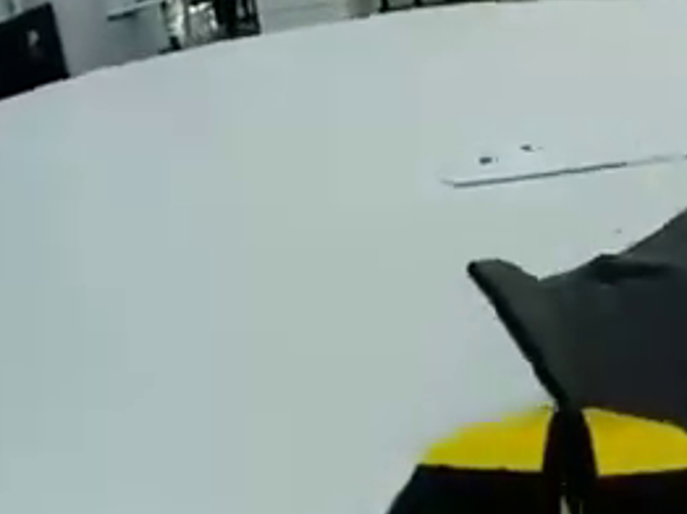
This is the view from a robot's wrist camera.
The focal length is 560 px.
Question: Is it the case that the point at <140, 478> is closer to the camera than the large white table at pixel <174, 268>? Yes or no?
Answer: Yes.

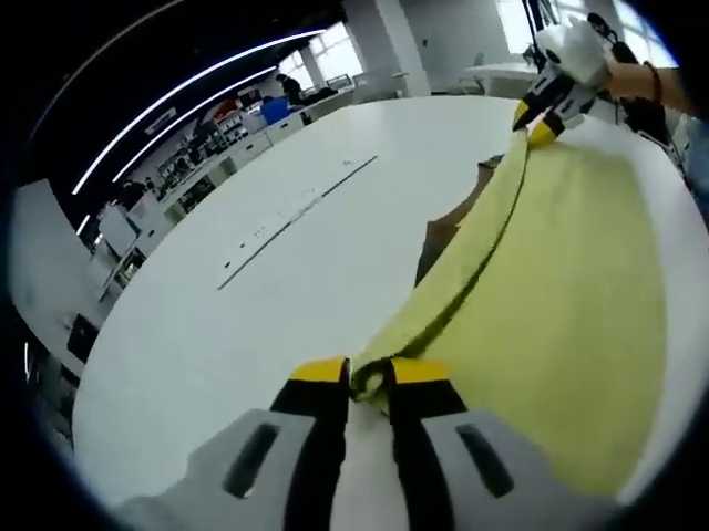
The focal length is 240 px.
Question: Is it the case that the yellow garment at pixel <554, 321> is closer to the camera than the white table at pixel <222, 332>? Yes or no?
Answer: Yes.

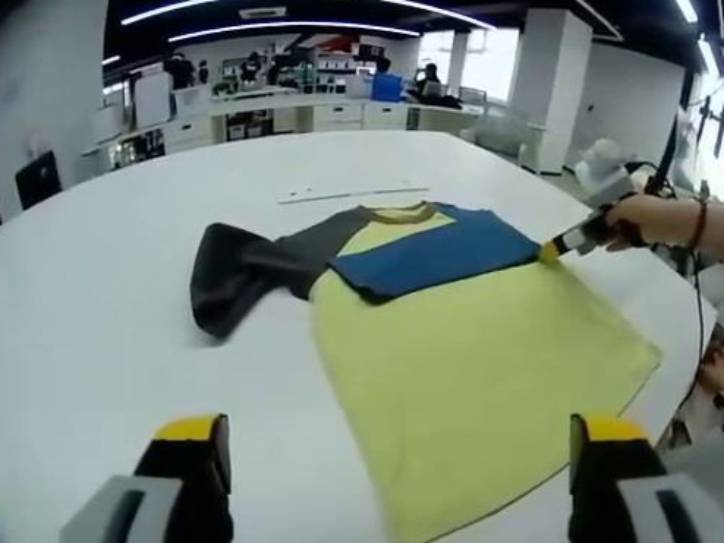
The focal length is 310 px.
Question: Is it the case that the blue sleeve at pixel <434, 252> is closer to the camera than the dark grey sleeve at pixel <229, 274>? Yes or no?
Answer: No.

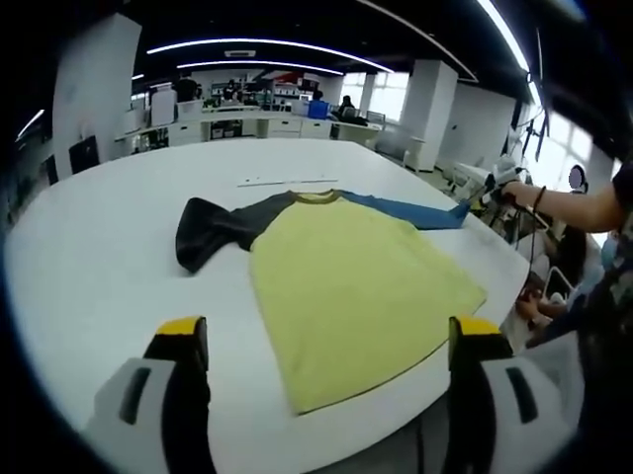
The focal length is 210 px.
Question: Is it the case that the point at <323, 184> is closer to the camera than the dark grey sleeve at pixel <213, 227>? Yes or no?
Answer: No.

